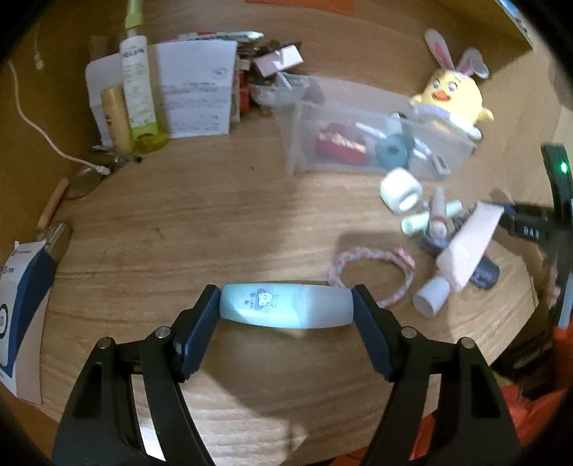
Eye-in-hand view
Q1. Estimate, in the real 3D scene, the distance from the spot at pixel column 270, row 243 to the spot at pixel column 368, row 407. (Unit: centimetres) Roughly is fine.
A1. 13cm

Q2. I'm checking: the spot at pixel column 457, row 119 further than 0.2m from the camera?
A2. yes

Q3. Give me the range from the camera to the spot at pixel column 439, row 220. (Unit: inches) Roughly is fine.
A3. 6in

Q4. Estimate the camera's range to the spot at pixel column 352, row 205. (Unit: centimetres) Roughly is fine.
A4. 20cm

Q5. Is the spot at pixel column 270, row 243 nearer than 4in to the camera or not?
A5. no

